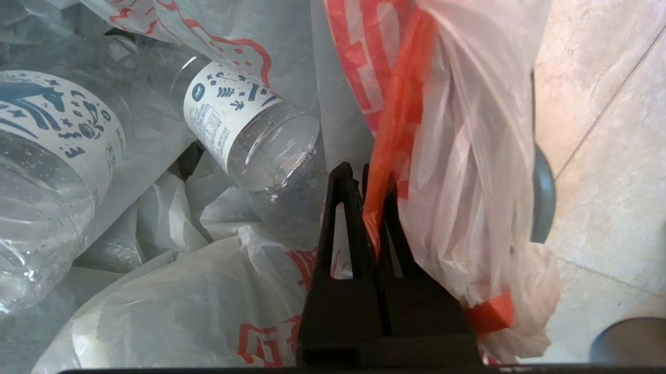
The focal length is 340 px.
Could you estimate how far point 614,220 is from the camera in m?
0.39

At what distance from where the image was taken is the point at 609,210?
15.22 inches

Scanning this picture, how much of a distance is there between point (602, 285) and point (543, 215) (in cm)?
15.5

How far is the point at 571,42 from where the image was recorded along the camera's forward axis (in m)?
0.31

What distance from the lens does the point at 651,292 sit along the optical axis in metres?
0.44

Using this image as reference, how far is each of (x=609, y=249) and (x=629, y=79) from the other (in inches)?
8.14

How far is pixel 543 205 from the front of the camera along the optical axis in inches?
14.92

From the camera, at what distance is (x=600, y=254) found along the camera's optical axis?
0.41m

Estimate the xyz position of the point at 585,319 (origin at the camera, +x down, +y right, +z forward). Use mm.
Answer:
(180, 352, 457)

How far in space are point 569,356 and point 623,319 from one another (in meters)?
0.09

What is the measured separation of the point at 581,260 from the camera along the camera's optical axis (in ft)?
1.36

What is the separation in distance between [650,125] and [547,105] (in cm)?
11.8

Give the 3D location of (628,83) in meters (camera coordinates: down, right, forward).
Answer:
(-0.105, 0.293, 0.326)

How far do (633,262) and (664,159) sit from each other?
14.0cm

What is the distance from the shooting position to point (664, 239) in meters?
0.41

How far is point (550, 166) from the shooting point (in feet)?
1.19

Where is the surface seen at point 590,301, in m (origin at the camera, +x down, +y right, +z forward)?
(0.150, 0.348, 0.444)

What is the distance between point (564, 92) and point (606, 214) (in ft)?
0.55
